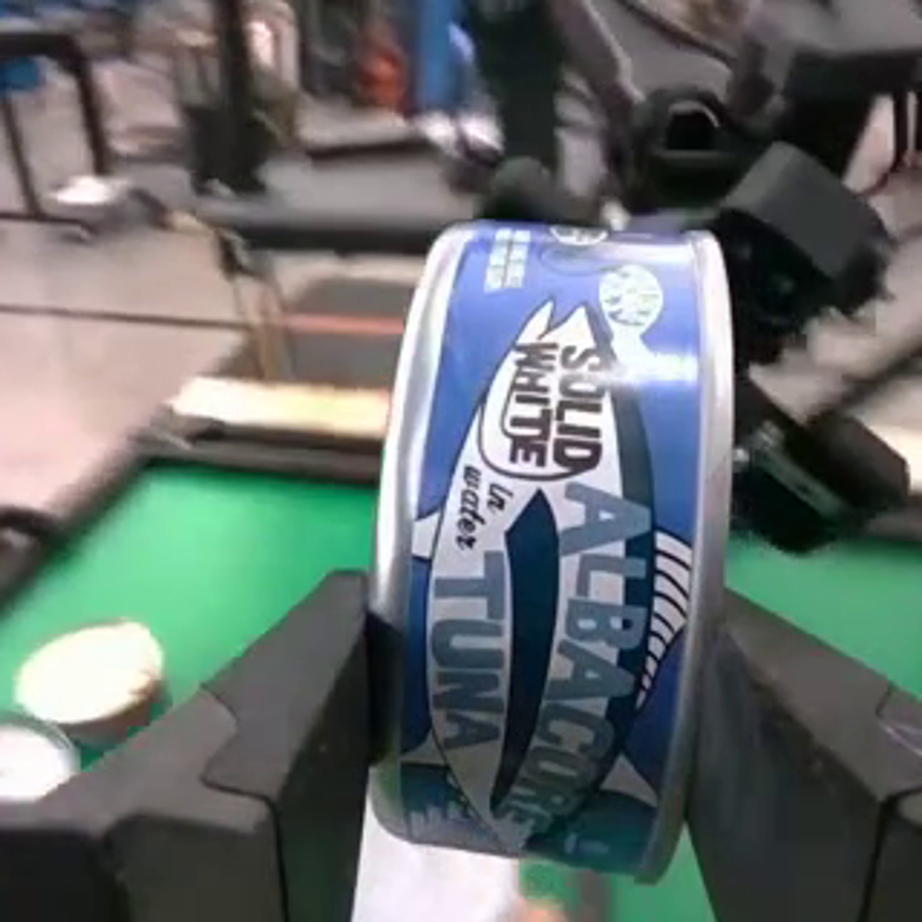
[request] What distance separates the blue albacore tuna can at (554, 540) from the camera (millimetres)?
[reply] It's roughly 88mm from the lens.
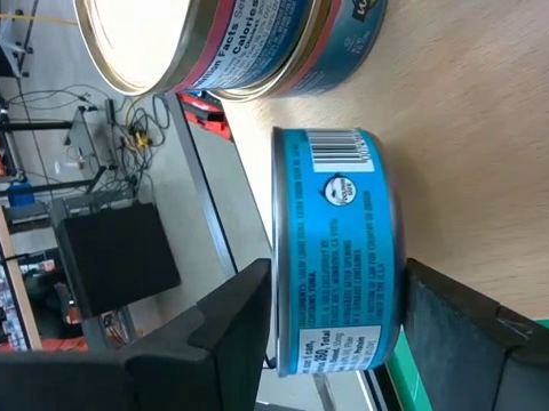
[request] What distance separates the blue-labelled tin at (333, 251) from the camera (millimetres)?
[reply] It's roughly 93mm from the lens.
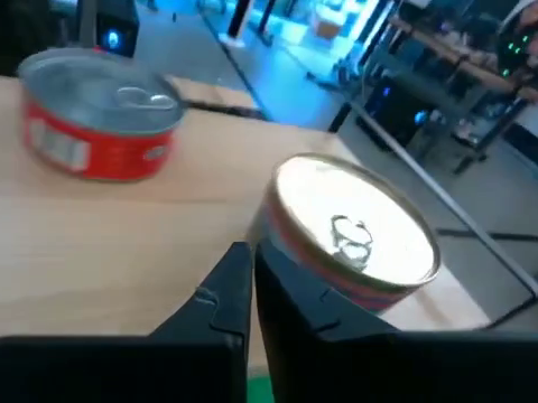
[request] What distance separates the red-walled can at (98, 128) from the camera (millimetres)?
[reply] It's roughly 166mm from the lens.
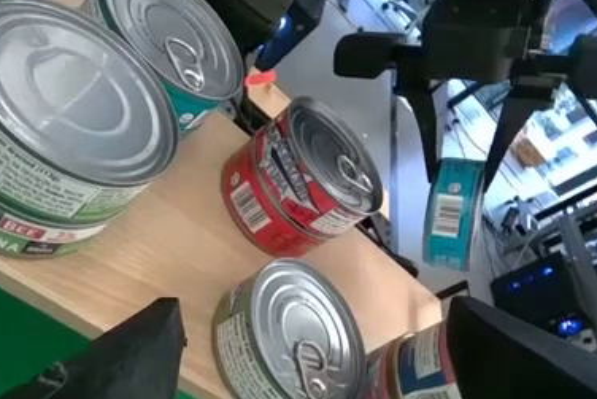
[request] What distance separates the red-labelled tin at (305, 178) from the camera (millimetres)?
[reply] It's roughly 291mm from the lens.
